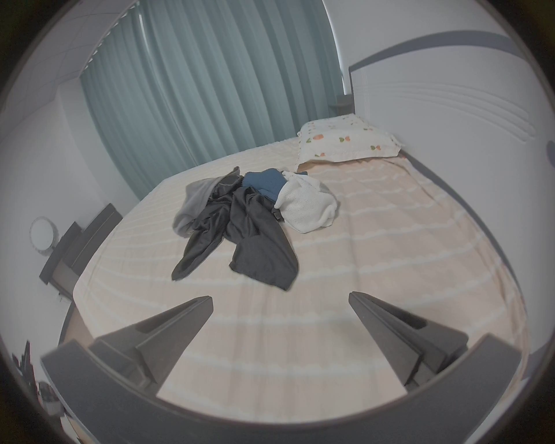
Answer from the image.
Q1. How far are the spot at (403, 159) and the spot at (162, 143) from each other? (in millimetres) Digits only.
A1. 2235

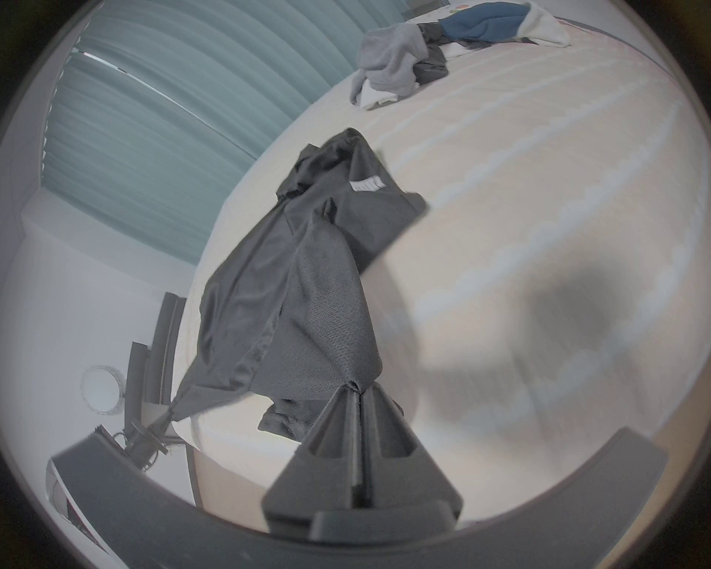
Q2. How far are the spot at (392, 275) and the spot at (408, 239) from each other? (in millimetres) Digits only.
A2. 32

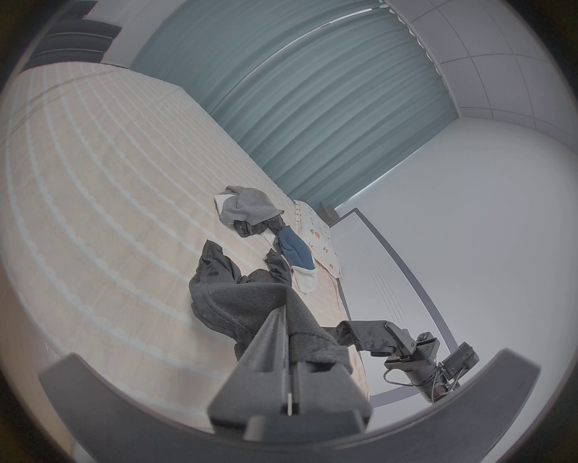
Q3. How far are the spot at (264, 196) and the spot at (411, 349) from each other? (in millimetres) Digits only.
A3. 577

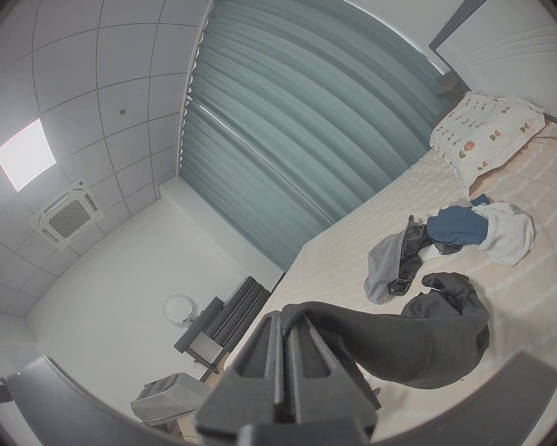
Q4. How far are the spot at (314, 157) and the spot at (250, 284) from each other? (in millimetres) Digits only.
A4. 2241

